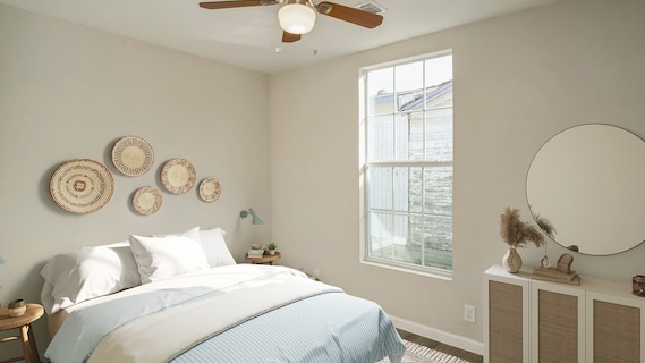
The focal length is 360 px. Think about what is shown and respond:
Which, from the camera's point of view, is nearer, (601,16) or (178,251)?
(601,16)

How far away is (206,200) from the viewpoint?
3.70m

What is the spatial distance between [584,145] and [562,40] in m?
0.74

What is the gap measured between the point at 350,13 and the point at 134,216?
99.7 inches

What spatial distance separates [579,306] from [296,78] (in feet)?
10.6

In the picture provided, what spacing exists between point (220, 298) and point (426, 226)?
6.07 feet

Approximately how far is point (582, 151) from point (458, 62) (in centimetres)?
112

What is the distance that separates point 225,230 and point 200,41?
1.90 meters

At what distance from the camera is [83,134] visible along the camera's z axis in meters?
2.92

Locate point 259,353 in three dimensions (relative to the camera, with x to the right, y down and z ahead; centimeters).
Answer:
(-31, 83, 176)

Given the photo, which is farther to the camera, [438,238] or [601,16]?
[438,238]

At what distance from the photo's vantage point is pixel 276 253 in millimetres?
3964

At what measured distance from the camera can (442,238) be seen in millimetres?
3111

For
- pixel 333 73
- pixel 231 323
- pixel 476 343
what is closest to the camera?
pixel 231 323

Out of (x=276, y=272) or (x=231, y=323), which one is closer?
(x=231, y=323)

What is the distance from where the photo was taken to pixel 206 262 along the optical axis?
10.1 feet

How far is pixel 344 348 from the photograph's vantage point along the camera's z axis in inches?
79.8

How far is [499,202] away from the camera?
2693 mm

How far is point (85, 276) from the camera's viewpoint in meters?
2.52

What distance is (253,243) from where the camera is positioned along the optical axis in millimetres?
4154

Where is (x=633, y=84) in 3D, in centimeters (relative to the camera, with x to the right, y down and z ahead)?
(193, -60, 216)

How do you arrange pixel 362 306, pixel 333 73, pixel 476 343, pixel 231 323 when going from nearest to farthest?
pixel 231 323, pixel 362 306, pixel 476 343, pixel 333 73

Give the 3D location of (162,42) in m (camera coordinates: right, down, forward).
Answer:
(-1.44, -1.25, 3.24)
